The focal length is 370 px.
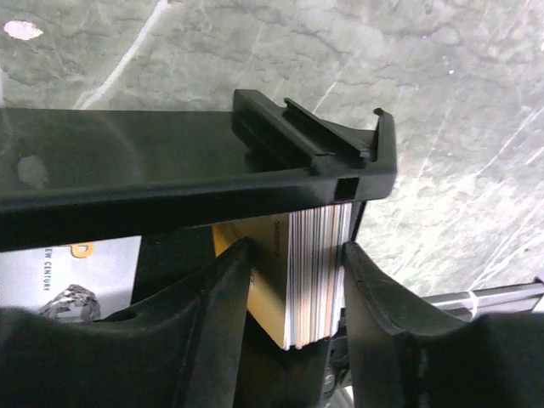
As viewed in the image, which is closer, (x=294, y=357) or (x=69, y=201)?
(x=69, y=201)

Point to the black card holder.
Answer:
(155, 178)

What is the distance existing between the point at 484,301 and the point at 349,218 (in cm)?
34.9

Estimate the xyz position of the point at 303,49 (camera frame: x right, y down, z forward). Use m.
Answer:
(0.014, -0.065, 0.154)

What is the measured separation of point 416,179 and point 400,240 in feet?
0.16

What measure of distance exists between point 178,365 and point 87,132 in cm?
7.9

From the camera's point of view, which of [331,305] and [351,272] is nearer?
[351,272]

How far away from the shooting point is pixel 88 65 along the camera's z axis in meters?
0.13

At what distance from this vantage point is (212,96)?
0.488ft

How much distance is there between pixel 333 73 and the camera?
16.5 centimetres

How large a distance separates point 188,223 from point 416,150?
0.566 feet

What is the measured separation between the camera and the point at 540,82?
0.23m

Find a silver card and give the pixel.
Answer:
(20, 275)

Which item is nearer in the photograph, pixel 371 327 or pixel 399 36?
pixel 371 327

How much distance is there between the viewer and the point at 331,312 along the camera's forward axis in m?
0.15

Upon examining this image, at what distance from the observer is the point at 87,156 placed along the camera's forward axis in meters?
0.10

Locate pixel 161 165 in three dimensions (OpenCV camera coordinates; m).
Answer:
(-0.029, -0.010, 0.099)

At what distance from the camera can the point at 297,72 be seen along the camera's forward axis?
0.517 feet

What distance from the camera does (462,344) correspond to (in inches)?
1.33
